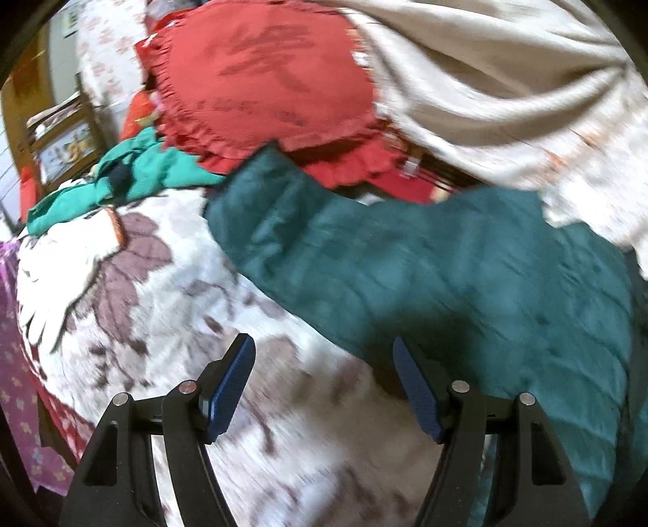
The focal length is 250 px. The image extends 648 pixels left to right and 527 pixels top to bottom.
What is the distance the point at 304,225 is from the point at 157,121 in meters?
0.295

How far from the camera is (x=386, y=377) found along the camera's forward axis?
0.186 meters

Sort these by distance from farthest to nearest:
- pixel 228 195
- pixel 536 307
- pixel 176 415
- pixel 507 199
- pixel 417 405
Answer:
1. pixel 228 195
2. pixel 507 199
3. pixel 536 307
4. pixel 417 405
5. pixel 176 415

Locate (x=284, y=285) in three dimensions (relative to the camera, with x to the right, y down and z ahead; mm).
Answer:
(-37, 13, 228)

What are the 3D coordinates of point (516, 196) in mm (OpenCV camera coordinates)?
(141, -56, 136)

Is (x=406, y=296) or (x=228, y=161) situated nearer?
(x=406, y=296)

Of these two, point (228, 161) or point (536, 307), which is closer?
point (536, 307)

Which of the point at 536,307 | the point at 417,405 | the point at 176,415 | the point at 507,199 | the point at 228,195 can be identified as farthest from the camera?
the point at 228,195

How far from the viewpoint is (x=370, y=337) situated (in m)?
0.166

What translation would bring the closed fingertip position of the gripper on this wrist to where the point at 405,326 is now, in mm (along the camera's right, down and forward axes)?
(54, 1, 25)

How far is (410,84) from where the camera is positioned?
0.218m

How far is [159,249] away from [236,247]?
0.081m

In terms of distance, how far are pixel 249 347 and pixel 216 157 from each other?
0.236 metres

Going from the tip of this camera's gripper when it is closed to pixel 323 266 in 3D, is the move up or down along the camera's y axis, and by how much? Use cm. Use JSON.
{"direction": "up", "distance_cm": 3.9}

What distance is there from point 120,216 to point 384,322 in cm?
28.5

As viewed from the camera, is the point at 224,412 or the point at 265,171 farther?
the point at 265,171

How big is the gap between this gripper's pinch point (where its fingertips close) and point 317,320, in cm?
6.4

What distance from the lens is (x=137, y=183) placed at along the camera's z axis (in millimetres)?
210

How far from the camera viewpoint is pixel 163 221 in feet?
0.719

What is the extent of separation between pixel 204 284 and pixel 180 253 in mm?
40

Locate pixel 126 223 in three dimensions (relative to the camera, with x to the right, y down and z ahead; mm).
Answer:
(-211, -52, 200)

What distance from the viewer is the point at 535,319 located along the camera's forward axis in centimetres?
11.8

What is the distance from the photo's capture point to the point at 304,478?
0.417ft

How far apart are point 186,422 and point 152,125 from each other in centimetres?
41.1

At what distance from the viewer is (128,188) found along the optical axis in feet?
0.672

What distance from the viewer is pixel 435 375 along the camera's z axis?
7.7cm

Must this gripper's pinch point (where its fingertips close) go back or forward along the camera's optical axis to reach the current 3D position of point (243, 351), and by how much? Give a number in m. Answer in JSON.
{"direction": "back", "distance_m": 0.033}
